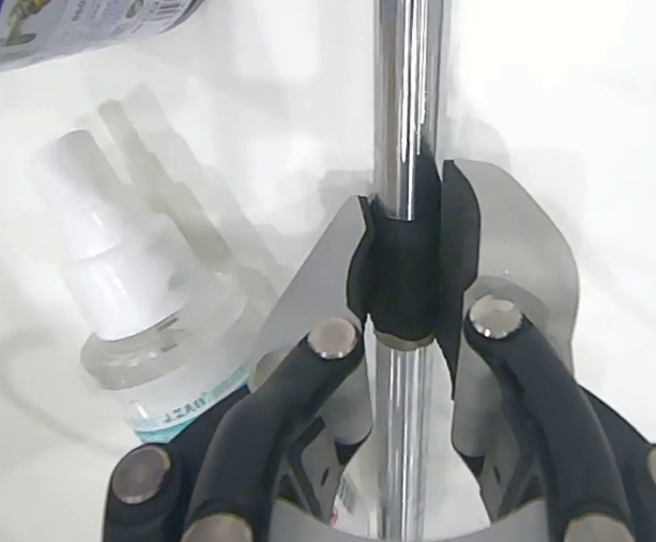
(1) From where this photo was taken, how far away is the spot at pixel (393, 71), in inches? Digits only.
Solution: 4.0
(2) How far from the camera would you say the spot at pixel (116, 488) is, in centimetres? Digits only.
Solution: 8.0
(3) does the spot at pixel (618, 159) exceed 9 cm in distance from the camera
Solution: Yes
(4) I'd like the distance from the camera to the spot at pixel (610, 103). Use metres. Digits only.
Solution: 0.104
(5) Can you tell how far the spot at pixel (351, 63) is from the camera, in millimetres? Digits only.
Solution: 113
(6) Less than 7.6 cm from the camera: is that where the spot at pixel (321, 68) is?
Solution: No
